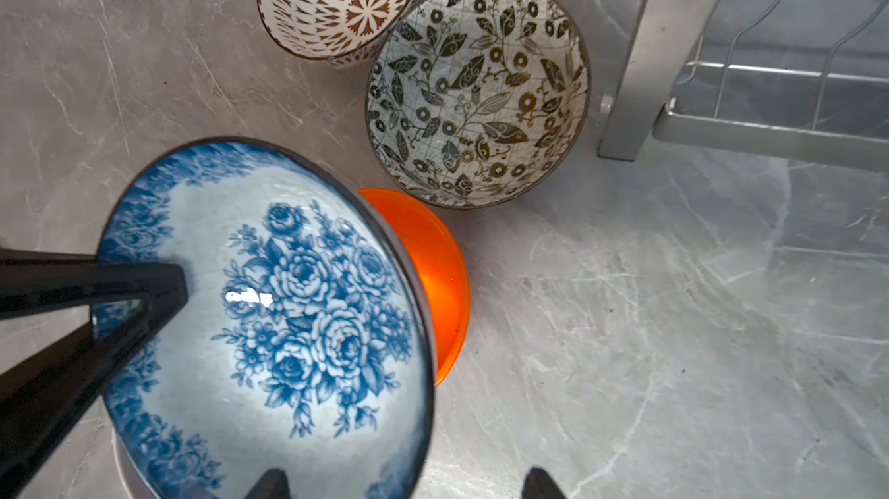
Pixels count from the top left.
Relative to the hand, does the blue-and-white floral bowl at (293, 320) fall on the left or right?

left

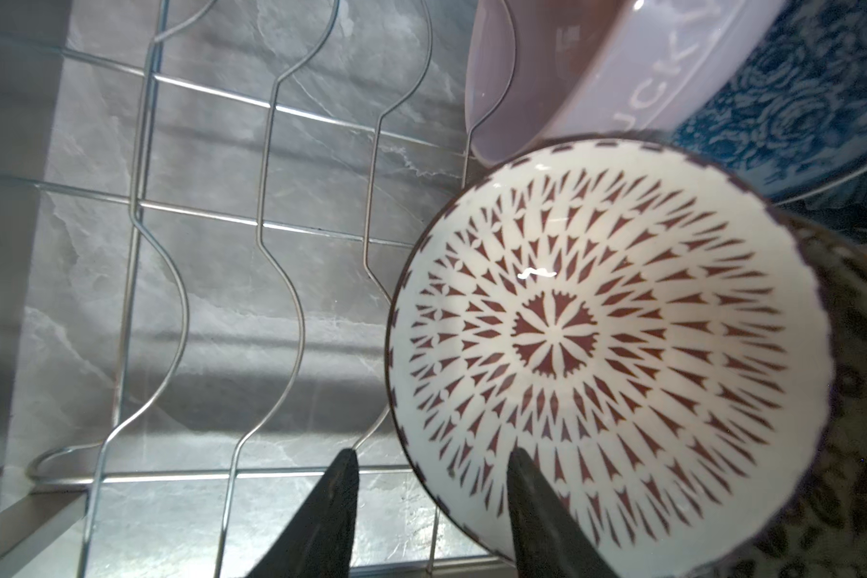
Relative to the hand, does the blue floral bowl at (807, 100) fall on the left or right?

right

